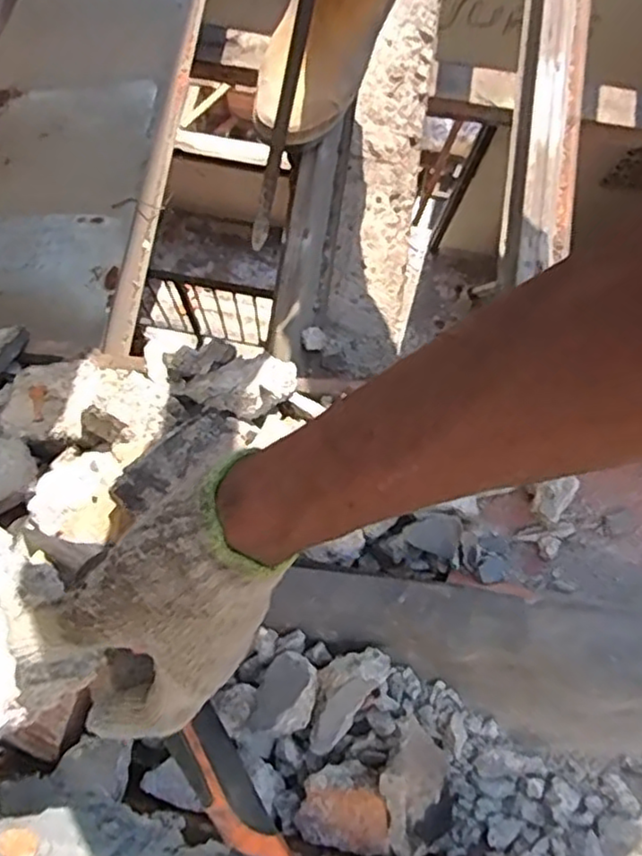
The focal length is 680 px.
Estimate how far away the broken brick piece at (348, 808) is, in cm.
44.6
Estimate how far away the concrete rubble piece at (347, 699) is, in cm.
46.5
